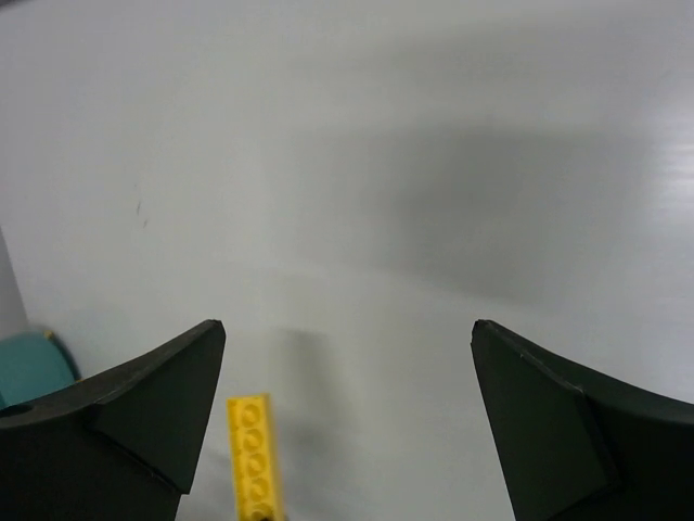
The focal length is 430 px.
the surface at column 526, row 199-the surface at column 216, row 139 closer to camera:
surface at column 526, row 199
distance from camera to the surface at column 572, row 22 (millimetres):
220
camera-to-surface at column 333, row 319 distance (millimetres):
352
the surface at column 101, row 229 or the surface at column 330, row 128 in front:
surface at column 330, row 128
